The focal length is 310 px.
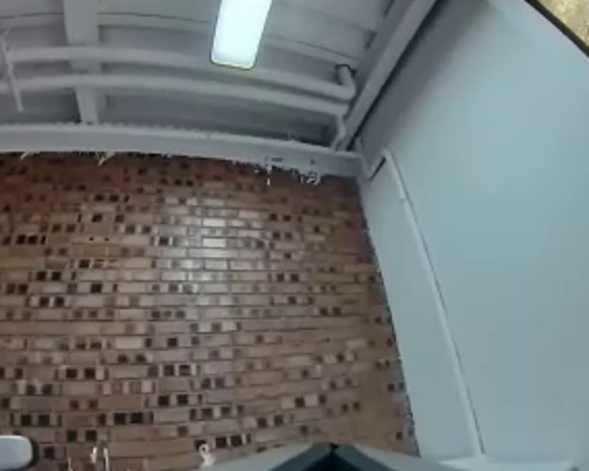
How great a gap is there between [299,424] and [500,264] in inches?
40.18

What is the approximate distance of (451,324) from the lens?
1.14m

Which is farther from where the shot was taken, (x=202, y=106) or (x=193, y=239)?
(x=202, y=106)

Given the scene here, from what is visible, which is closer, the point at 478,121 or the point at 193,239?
the point at 478,121

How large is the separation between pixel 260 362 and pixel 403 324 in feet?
2.38

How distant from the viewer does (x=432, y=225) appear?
1323 mm

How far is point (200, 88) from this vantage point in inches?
62.67

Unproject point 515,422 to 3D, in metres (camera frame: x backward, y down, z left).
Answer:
(-0.772, 0.612, -0.735)

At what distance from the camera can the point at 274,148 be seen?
78.09 inches

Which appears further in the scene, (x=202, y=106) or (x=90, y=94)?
(x=202, y=106)

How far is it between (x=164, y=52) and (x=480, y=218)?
5.201ft

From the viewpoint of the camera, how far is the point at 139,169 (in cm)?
164.4

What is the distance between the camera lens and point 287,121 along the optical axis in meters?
2.17

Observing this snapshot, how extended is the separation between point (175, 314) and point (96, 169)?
915 millimetres

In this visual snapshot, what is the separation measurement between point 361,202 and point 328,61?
0.89 metres

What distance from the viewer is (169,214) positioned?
5.067ft

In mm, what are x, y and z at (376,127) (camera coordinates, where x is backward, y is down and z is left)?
(-1860, -668, -482)

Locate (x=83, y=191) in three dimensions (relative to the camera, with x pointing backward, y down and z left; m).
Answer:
(-1.483, -0.243, 1.056)

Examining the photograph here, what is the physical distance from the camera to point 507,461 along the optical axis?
2.483 ft

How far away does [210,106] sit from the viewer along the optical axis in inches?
79.18

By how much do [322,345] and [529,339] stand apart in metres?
0.88

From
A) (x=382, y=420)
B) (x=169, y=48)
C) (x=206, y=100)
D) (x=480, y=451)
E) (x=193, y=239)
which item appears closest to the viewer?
(x=480, y=451)

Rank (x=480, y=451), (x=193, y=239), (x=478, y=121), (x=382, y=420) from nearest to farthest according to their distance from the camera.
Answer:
(x=480, y=451)
(x=478, y=121)
(x=382, y=420)
(x=193, y=239)
